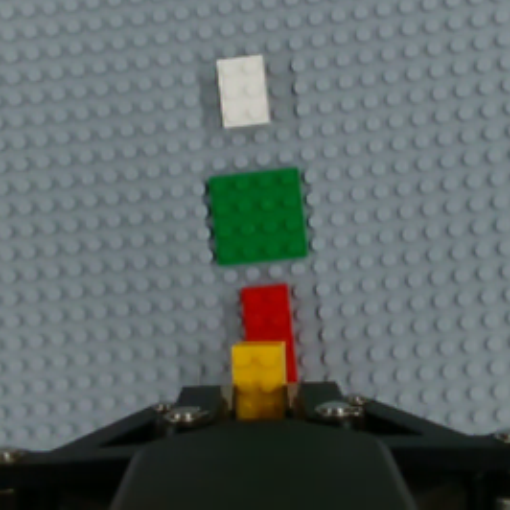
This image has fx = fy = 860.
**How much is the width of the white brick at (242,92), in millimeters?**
16 millimeters

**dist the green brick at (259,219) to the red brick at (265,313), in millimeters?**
32 millimeters

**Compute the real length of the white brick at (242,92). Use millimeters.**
24 millimeters

